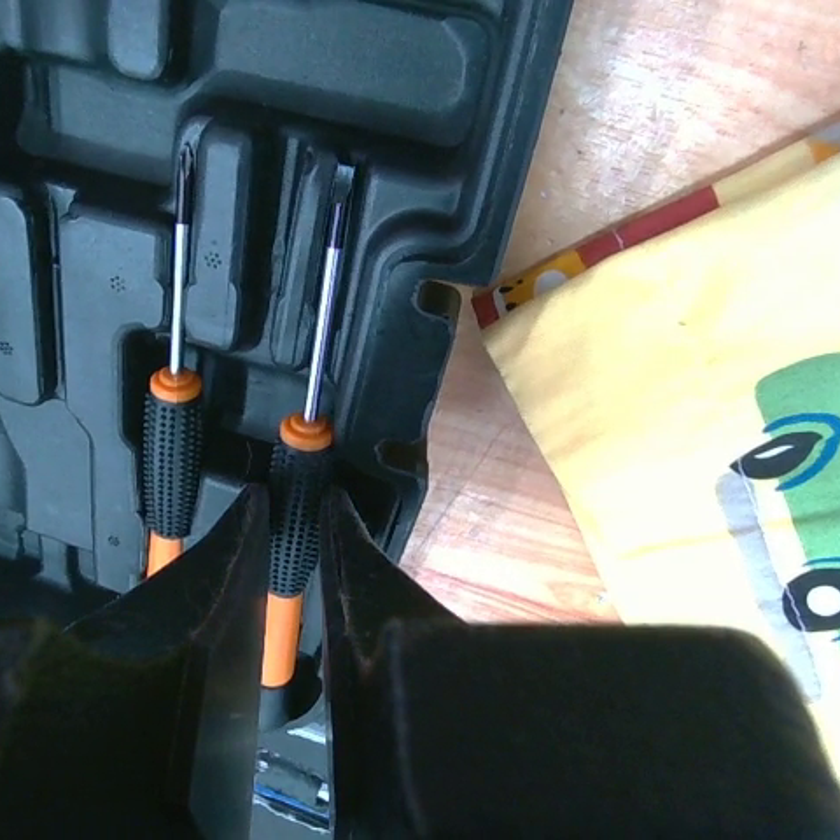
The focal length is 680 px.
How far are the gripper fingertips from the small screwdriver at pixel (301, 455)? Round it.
roughly 0.02 meters
